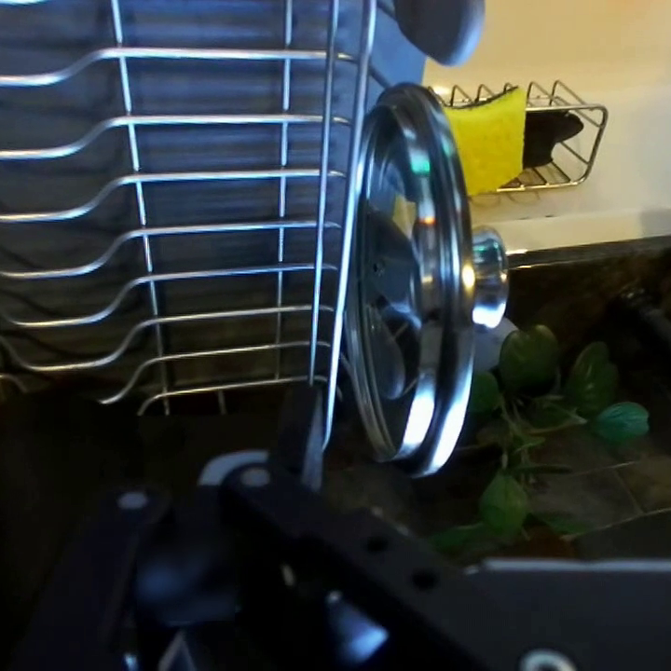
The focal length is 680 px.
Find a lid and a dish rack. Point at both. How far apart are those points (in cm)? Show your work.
Lid: pixel (427, 287), depth ≈ 21.8 cm
Dish rack: pixel (62, 189), depth ≈ 34.1 cm
Difference in the image plane ≈ 18.1 cm
Depth difference = 34.1 - 21.8 = 12.3 cm
Straight-line distance = √(difference in the image plane² + depth difference²) = √(18.1² + 12.3²) = 21.9 cm
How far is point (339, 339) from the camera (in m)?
0.35
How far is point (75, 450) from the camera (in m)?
0.34
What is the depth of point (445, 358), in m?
0.22
